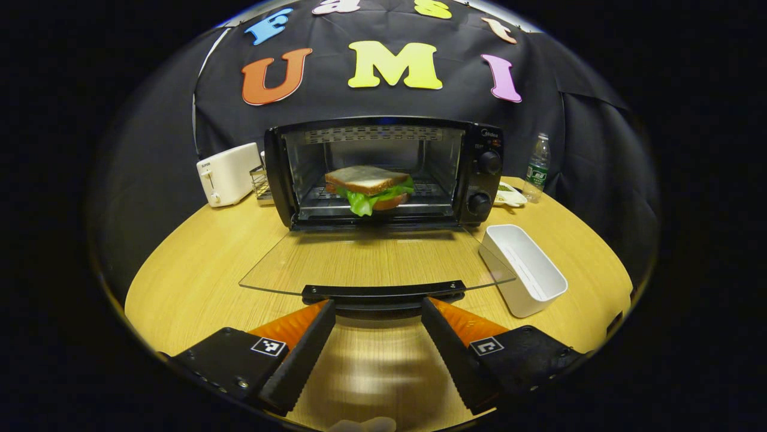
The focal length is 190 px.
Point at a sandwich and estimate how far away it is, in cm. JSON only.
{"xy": [376, 189], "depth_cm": 23.5}
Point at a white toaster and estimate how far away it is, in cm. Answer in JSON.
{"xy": [225, 168], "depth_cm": 32.8}
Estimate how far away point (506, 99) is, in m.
0.464
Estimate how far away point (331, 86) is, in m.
0.465
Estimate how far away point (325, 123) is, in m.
0.191
